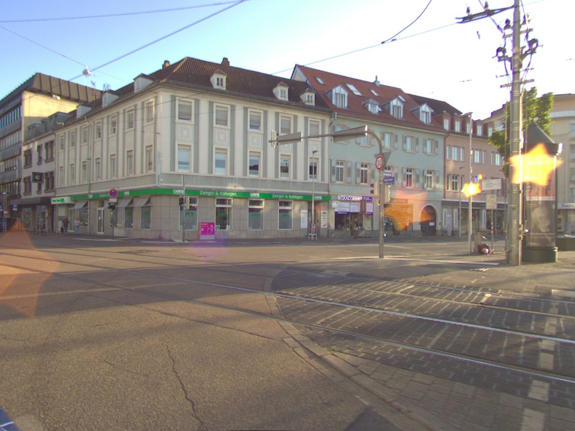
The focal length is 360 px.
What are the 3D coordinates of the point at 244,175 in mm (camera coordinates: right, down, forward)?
(-3485, -3157, 29098)

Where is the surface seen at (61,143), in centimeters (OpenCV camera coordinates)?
(-2470, -763, 3762)

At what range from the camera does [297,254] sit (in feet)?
52.8

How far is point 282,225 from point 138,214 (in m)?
11.8

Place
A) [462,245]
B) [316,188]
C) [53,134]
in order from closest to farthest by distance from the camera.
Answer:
[462,245] < [316,188] < [53,134]

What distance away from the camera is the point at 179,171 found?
26.6m

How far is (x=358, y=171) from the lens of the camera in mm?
34661

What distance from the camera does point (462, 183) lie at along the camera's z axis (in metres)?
42.4

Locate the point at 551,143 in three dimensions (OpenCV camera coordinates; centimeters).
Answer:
(972, -259, 1400)

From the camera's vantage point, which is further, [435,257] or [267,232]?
[267,232]

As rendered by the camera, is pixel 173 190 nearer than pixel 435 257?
No

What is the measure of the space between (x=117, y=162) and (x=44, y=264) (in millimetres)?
21111

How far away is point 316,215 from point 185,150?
1308 centimetres

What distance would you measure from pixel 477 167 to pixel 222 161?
98.5 ft

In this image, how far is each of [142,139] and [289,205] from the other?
13273 mm

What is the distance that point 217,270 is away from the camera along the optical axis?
1016cm

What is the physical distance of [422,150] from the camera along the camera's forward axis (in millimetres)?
39164

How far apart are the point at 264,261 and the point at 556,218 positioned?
1114cm

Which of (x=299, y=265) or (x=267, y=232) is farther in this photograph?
(x=267, y=232)

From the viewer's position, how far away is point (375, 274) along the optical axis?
995cm

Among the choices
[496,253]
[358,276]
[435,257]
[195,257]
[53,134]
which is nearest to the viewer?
[358,276]

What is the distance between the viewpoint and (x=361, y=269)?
10.7 metres

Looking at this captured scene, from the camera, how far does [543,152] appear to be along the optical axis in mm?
14158
